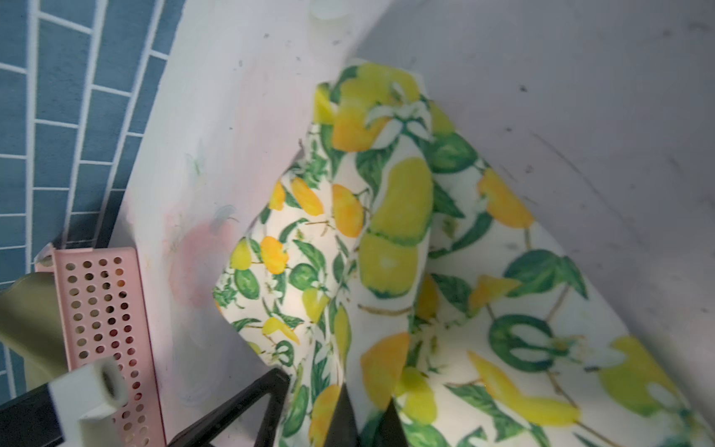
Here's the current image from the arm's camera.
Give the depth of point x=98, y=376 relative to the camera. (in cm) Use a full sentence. The depth of point x=98, y=376 is 14.7 cm.
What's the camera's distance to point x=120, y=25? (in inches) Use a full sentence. Point x=120, y=25 is at a depth of 11.4 in.
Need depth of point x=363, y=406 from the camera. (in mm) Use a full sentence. The z-distance from the camera to point x=363, y=406 is 74 mm.
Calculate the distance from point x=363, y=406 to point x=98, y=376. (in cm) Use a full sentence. distance from point x=363, y=406 to point x=98, y=376 is roughly 15.8 cm
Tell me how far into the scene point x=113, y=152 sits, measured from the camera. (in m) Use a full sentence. Seen from the camera, point x=113, y=152 lies at a depth of 0.404 m.
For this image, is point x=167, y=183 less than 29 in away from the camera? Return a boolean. true
